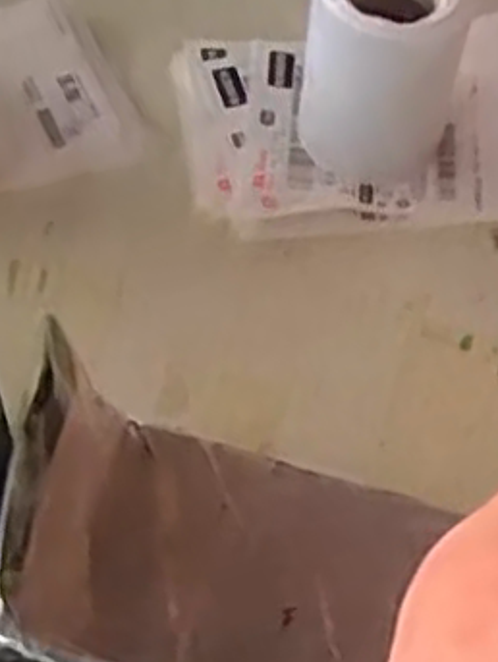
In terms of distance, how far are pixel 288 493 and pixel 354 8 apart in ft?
0.502

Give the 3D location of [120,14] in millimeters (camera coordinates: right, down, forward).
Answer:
(-50, -122, 481)

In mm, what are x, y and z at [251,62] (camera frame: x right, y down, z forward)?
(2, -100, 457)

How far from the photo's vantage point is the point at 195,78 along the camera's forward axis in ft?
1.490

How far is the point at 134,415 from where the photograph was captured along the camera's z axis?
371 millimetres

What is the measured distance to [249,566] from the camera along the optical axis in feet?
1.119

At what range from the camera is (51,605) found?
1.069 ft

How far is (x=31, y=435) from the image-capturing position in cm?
30.5

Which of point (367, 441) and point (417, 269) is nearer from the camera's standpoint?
point (367, 441)

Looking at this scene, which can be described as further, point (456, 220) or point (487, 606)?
point (456, 220)

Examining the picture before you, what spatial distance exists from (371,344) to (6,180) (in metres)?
0.141

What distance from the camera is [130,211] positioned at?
0.420m

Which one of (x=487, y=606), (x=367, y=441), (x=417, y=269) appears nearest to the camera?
(x=487, y=606)

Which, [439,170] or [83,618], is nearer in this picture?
[83,618]

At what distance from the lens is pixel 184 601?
334mm

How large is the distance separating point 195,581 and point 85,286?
11.6cm

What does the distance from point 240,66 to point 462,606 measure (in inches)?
11.45

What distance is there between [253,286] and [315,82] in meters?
0.076

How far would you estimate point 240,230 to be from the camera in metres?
0.416

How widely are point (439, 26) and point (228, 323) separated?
116 mm

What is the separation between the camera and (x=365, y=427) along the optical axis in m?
0.374

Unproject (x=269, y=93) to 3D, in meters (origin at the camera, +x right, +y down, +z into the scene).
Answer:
(0.008, -0.087, 0.450)

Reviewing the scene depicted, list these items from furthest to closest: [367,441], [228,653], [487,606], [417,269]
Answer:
[417,269] > [367,441] > [228,653] > [487,606]
